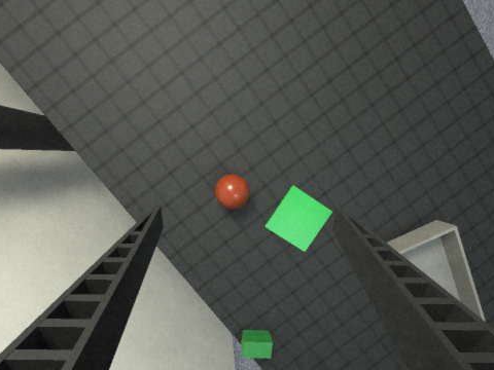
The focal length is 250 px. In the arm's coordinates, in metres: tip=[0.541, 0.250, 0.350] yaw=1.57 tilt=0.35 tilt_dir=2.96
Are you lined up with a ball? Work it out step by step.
Ball: at (232, 191)
Going straight down, the gripper lands at: (224, 174)
Error right in the picture: about 0.009 m
Error up in the picture: about -0.022 m
Picture right, in the arm's axes = (cos(yaw), sin(yaw)) = (cos(1.57), sin(1.57)) = (0.001, 1.000)
Picture up, in the arm's axes = (-sin(yaw), cos(yaw)) = (-1.000, 0.001)
Move = error right * picture right + error up * picture up = 0.009 * (0.001, 1.000) + (-0.022) * (-1.000, 0.001) = (0.022, 0.009) m
Goal = tip + move = (0.541, 0.250) + (0.022, 0.009) = (0.563, 0.259) m
Length of the move = sqrt(0.022^2 + 0.009^2) = 0.024 m
Lined up (within 0.02 m)? 0.024 >= 0.02, so no
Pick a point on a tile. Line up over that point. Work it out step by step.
Tile: at (298, 218)
Going straight down, the gripper lands at: (224, 174)
Error right in the picture: about 0.136 m
Error up in the picture: about -0.078 m
Picture right, in the arm's axes = (cos(yaw), sin(yaw)) = (cos(1.57), sin(1.57)) = (0.001, 1.000)
Picture up, in the arm's axes = (-sin(yaw), cos(yaw)) = (-1.000, 0.001)
Move = error right * picture right + error up * picture up = 0.136 * (0.001, 1.000) + (-0.078) * (-1.000, 0.001) = (0.078, 0.136) m
Goal = tip + move = (0.541, 0.250) + (0.078, 0.136) = (0.619, 0.386) m
Length of the move = sqrt(0.078^2 + 0.136^2) = 0.157 m
Already lined up (within 0.02 m)? 0.157 >= 0.02, so no
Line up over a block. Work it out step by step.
Block: at (256, 343)
Going straight down, the gripper lands at: (224, 174)
Error right in the picture: about 0.060 m
Error up in the picture: about -0.301 m
Picture right, in the arm's axes = (cos(yaw), sin(yaw)) = (cos(1.57), sin(1.57)) = (0.001, 1.000)
Picture up, in the arm's axes = (-sin(yaw), cos(yaw)) = (-1.000, 0.001)
Move = error right * picture right + error up * picture up = 0.060 * (0.001, 1.000) + (-0.301) * (-1.000, 0.001) = (0.301, 0.060) m
Goal = tip + move = (0.541, 0.250) + (0.301, 0.060) = (0.842, 0.310) m
Length of the move = sqrt(0.301^2 + 0.060^2) = 0.307 m
Already lined up (within 0.02 m)? 0.307 >= 0.02, so no
